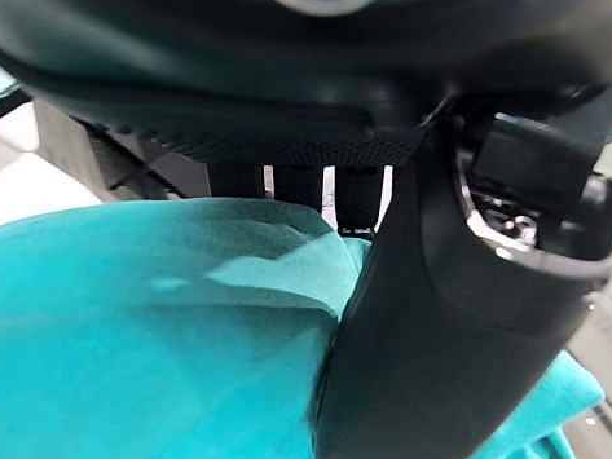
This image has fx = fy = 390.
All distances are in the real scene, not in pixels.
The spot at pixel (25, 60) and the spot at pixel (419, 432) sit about 0.099 m from each other.
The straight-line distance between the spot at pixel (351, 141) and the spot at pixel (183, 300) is 0.050 m.
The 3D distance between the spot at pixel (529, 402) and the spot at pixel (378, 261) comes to 0.065 m.
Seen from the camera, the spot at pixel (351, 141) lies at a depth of 0.080 m.
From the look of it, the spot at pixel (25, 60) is 0.063 m from the camera.
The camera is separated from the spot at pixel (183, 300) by 0.089 m.
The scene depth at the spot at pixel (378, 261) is 0.079 m.
